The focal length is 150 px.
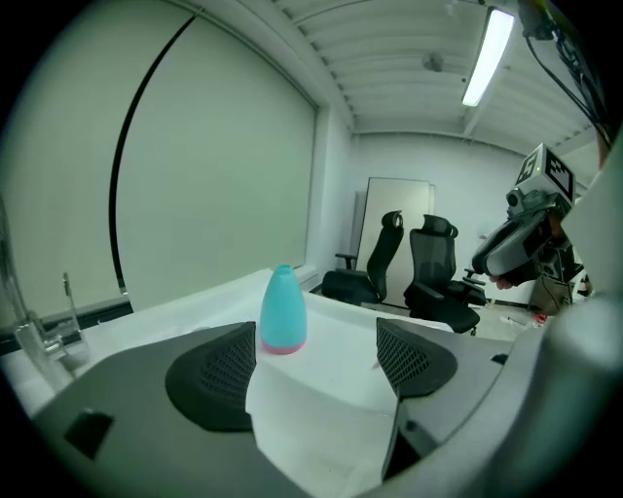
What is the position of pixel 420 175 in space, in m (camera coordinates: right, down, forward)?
(1.728, -1.227, 1.983)

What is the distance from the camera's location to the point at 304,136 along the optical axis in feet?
5.030

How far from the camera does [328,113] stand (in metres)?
1.547

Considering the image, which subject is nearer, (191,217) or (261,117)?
(191,217)

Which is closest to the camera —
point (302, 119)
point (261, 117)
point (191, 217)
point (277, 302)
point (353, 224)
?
point (277, 302)

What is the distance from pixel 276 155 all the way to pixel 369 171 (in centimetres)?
179.9

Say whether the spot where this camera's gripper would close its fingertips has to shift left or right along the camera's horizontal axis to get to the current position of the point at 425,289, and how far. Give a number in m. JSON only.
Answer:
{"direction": "right", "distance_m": 0.736}

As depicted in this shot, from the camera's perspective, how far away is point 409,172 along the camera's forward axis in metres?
2.060

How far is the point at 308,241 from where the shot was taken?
2000mm

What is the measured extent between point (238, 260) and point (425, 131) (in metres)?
3.211

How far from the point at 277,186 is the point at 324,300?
52.34 inches

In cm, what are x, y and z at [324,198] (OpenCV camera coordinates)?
(12.0, -65.9, 184.9)

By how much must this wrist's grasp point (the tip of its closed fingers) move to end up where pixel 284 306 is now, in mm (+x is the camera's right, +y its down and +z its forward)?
(-55, 35, 106)

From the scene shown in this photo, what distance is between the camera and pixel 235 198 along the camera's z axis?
3.316 feet

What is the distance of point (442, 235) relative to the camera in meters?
1.127

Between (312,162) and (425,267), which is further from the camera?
(312,162)

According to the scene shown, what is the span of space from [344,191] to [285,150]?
1.274 metres

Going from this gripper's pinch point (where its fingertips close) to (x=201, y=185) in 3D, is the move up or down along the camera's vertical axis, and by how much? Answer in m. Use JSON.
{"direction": "up", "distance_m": 0.472}

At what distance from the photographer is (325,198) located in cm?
186.3

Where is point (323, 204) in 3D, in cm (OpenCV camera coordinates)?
(10.7, -58.1, 185.2)

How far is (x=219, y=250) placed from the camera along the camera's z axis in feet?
3.205

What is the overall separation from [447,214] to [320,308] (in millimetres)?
2653

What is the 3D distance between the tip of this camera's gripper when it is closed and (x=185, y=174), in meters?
1.094

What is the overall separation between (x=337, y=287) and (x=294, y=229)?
87.7 centimetres

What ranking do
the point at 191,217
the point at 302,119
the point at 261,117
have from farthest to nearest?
1. the point at 302,119
2. the point at 261,117
3. the point at 191,217

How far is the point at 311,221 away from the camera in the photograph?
1.925m

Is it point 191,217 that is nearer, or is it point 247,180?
point 191,217
